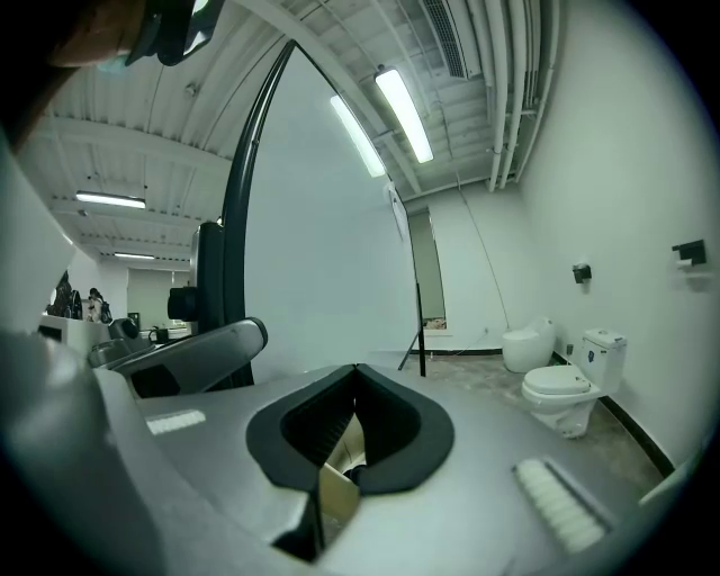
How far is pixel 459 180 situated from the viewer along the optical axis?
1.964 metres

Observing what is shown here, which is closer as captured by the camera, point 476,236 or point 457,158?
point 457,158

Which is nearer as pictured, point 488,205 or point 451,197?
point 488,205

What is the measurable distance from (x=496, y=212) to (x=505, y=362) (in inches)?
75.77

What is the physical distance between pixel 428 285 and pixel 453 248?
667mm

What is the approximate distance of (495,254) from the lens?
188.6 centimetres

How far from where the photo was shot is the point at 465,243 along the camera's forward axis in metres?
2.119

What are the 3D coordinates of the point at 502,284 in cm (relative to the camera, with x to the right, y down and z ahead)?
(187.3, 3.2, 182.8)

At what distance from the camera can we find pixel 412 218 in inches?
105.40

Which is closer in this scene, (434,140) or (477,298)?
(434,140)

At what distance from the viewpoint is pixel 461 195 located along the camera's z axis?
6.986 feet

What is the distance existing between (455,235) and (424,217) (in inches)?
23.93

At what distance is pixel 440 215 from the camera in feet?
7.610

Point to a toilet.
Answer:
(563,393)

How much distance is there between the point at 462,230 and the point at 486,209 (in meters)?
0.455

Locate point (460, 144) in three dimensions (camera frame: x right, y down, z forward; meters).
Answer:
(1.190, -1.601, 1.479)

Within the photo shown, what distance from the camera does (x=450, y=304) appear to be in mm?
2208

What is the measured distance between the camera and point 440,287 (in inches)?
93.15
